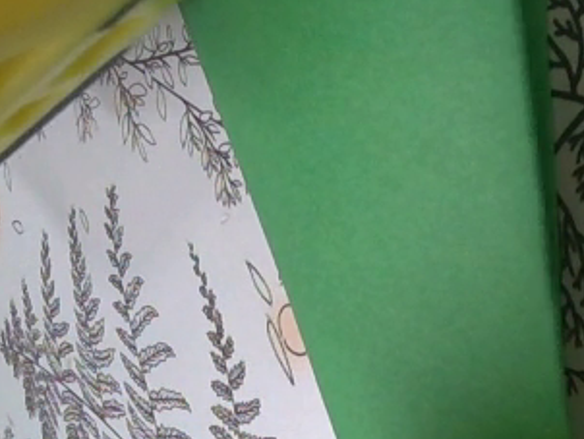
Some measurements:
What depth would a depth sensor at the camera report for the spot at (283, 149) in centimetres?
Depth: 9.1 cm.
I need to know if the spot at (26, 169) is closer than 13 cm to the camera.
no
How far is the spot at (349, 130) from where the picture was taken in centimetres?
Approximately 8.1 cm.
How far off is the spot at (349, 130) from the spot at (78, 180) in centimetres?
The distance is about 9.1 cm.
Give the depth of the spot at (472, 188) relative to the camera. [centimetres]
Around 7.1 cm.
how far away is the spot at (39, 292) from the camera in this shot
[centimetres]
18.2 cm or so.
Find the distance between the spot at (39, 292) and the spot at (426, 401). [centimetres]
They're about 12.5 cm apart.
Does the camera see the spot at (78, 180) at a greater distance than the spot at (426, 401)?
yes
